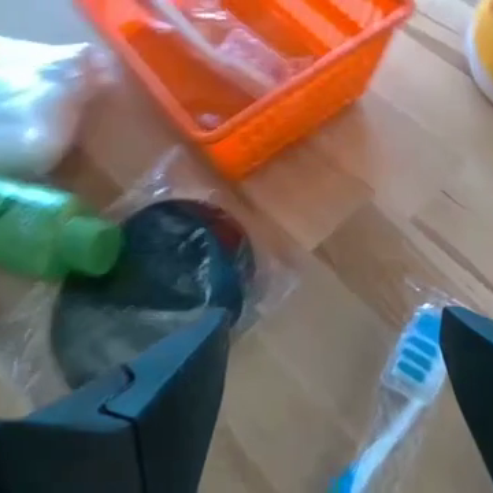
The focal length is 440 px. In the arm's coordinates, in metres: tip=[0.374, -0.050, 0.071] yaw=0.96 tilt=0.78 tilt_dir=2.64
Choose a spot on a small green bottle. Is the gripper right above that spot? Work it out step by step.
Small green bottle: at (6, 221)
Going straight down, the gripper lands at: (345, 368)
Offset right in the picture ≈ -0.138 m
Offset up in the picture ≈ 0.055 m
Picture right, in the arm's axes = (cos(yaw), sin(yaw)) = (cos(0.96), sin(0.96)) = (0.574, 0.819)
Picture up, in the arm's axes = (-sin(yaw), cos(yaw)) = (-0.819, 0.574)
Move = offset right * picture right + offset up * picture up = -0.138 * (0.574, 0.819) + 0.055 * (-0.819, 0.574) = (-0.124, -0.081) m
New position = tip + move = (0.374, -0.050) + (-0.124, -0.081) = (0.250, -0.131) m
Distance to move = sqrt((-0.124)^2 + (-0.081)^2) = 0.148 m
Lined up (within 0.02 m)? 0.148 >= 0.02, so no
